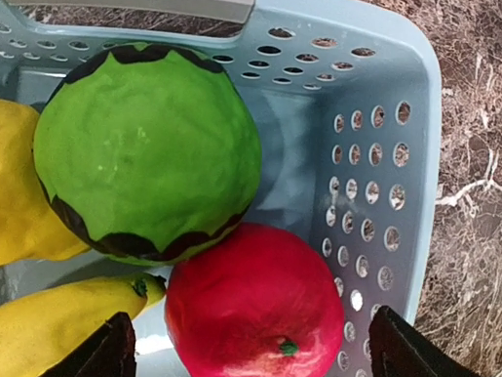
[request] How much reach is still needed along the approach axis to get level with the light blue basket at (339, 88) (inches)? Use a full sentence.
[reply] Depth-wise, along the approach, the light blue basket at (339, 88) lies in front of the fingers by 3.4 in.
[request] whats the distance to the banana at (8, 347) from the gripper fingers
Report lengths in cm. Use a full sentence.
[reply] Measured at the fingertips, my distance to the banana at (8, 347) is 8.9 cm.
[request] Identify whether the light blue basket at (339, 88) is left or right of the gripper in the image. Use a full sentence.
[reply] Compared with the jaws, the light blue basket at (339, 88) is off to the right.
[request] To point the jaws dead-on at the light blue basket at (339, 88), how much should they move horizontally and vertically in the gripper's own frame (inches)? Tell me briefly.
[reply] Go 1.6 in right and 2.1 in up.
